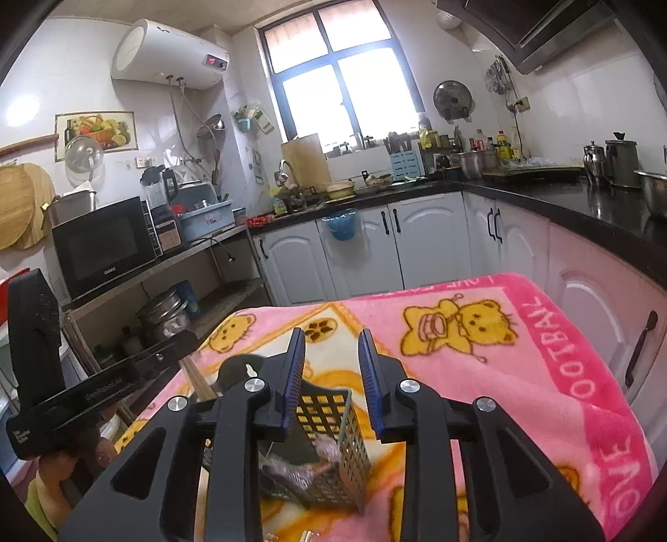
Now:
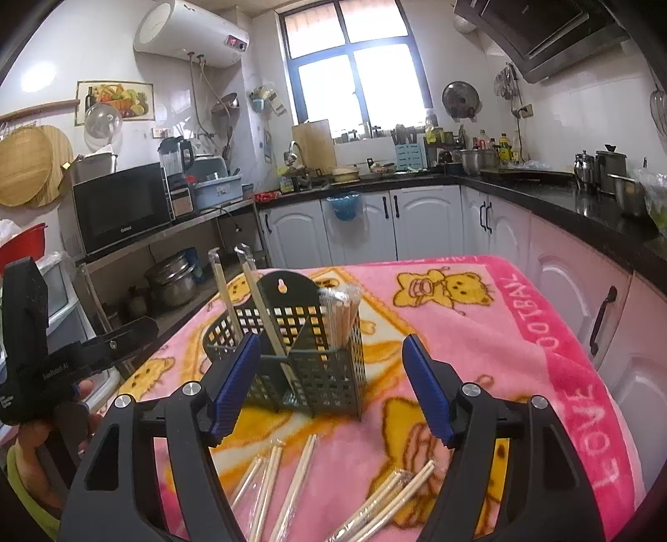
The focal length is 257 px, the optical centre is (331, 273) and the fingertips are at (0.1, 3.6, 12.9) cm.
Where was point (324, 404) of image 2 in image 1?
[316, 500]
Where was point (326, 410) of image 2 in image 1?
[320, 504]
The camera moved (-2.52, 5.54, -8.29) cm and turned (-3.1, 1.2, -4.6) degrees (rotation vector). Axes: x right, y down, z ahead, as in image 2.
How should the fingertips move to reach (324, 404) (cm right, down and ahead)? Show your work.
Same point in image 1: (316, 500)
Lens distortion: too large to triangulate
Estimated depth ~ 26.5 cm
Right of the camera ~ -0.8 cm
Down from the camera ~ 14.8 cm
Offset = (right, down, depth) - fingertips = (-0.8, 14.8, 26.5) - (0.1, 3.6, 12.9) = (-0.9, 11.2, 13.6) cm
Between the fingers? no
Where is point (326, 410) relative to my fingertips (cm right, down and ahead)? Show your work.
Same point in image 1: (320, 504)
Lens distortion: too large to triangulate
Estimated depth ~ 27.0 cm
Right of the camera ~ -0.6 cm
Down from the camera ~ 15.9 cm
Offset = (right, down, depth) - fingertips = (-0.6, 15.9, 27.0) - (0.1, 3.6, 12.9) = (-0.7, 12.3, 14.1) cm
Between the fingers? no
